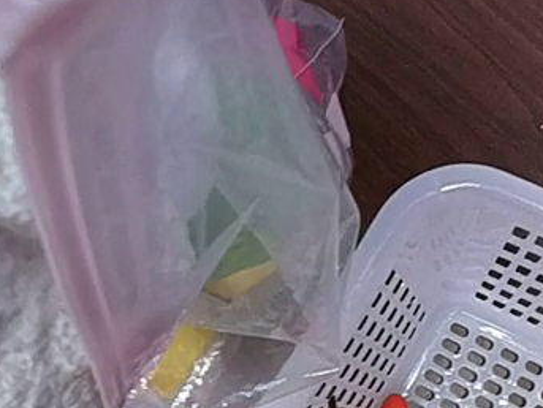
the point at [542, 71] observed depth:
31.3 centimetres
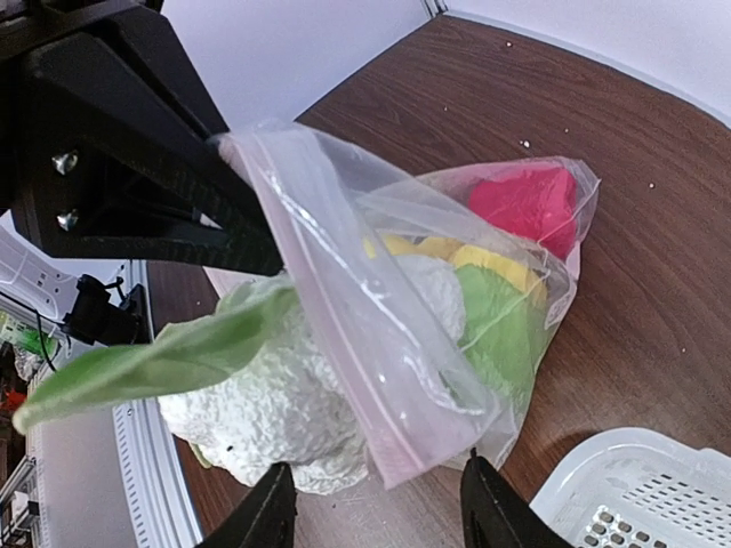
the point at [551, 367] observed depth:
26.6 centimetres
